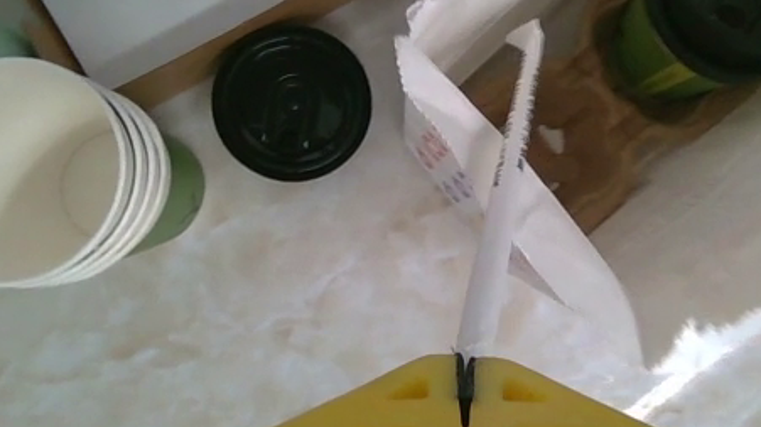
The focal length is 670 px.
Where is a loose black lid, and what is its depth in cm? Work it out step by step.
Pixel: (292, 98)
Edges: (211, 102), (370, 102)
Span in the image = 370 - 211 = 159 px
True span ≈ 8.8 cm
Depth = focal length * true span / span in the image = 670 * 8.8 / 159 = 37.1 cm
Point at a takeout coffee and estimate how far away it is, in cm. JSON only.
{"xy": [726, 2], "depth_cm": 31.0}
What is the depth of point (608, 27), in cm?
40.0
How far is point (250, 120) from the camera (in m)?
0.382
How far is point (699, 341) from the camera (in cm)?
15.5
